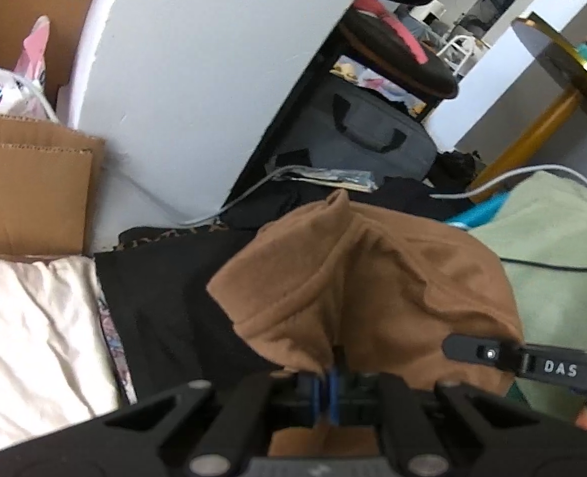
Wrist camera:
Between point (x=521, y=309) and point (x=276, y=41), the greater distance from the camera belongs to point (x=276, y=41).
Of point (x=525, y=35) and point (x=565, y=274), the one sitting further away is point (x=525, y=35).
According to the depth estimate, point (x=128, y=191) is 446mm from the camera.
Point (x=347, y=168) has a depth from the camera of 767mm.
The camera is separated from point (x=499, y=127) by 2025mm.
